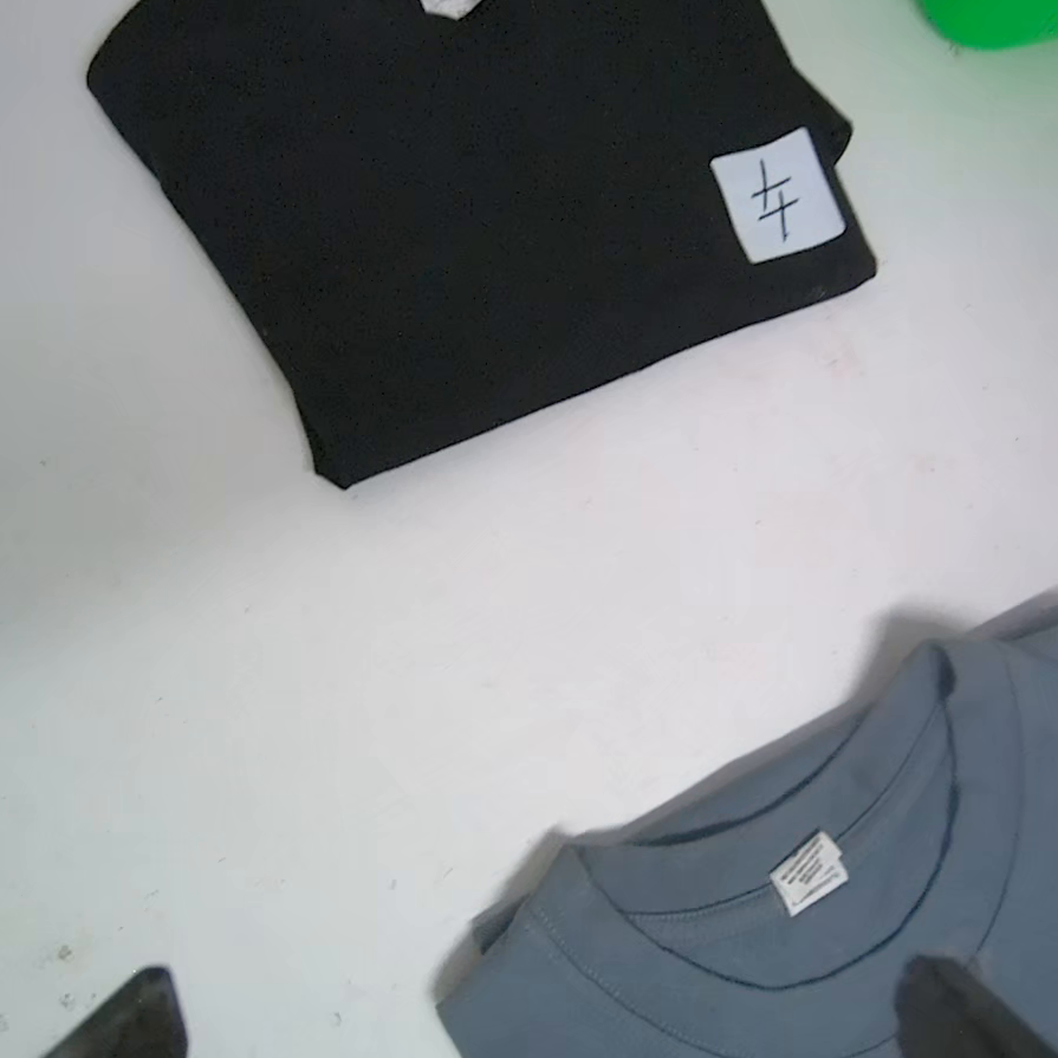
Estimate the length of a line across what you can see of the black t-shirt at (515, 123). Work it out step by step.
Real size ≈ 27.1 cm
Edge pixels: (203, 245), (769, 25)
Apparent size = √((769 - 203)² + (245 - 25)²) = 607 px
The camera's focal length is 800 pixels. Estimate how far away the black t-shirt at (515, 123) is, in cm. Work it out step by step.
Distance = focal length × real size / apparent size = 800 × 27.1 / 607 = 35.7 cm
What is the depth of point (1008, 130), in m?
0.396
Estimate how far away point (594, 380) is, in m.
0.336
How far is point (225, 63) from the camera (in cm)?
34.1
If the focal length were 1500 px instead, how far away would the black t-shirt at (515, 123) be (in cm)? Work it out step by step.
Distance = focal length × real size / apparent size = 1500 × 27.1 / 607 = 67.0 cm
